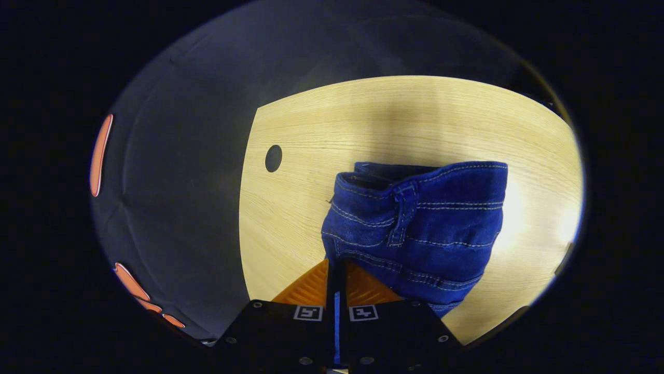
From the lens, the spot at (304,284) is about 9.5 cm away.
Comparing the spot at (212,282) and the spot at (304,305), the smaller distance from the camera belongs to the spot at (304,305).
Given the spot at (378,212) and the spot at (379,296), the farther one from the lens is the spot at (378,212).
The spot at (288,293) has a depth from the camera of 8.2 cm.
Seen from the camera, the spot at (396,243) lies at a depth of 13.4 cm.
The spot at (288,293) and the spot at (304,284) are 1.5 cm apart.
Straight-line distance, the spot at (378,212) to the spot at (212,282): 48.6 cm.
